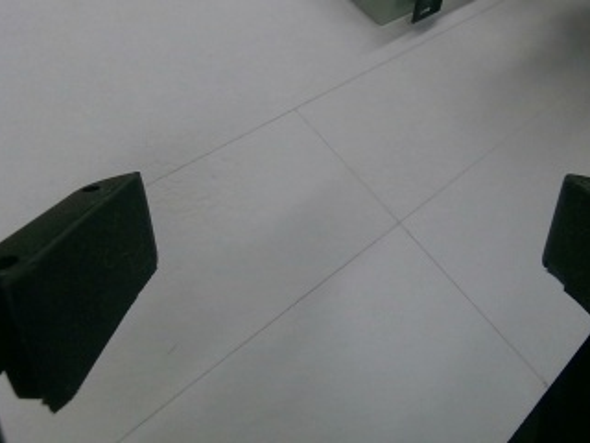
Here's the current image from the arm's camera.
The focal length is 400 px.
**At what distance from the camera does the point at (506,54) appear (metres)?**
0.288

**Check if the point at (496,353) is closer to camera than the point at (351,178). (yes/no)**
Yes

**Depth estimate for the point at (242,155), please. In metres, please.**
0.222

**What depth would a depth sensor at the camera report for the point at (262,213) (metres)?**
0.209

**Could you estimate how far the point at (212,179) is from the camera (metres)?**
0.214

